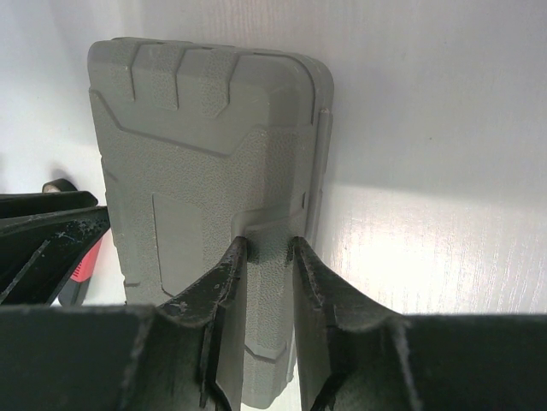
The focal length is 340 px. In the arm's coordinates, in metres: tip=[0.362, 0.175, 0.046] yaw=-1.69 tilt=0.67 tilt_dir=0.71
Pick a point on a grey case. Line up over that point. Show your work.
Grey case: at (214, 133)
Where the gripper would land: (271, 243)
Gap right in the picture ≈ -0.023 m
Gap up in the picture ≈ 0.048 m
Picture right, in the arm's axes = (cos(yaw), sin(yaw)) = (cos(-1.69), sin(-1.69)) = (-0.119, -0.993)
Picture up, in the arm's axes = (-sin(yaw), cos(yaw)) = (0.993, -0.119)
Move = gap right × picture right + gap up × picture up = -0.023 × (-0.119, -0.993) + 0.048 × (0.993, -0.119) = (0.050, 0.017) m
Target = tip + move = (0.362, 0.175) + (0.050, 0.017) = (0.412, 0.192) m
Distance to move = √(0.050² + 0.017²) = 0.053 m
Already lined up (within 0.02 m)? 0.053 ≥ 0.02, so no
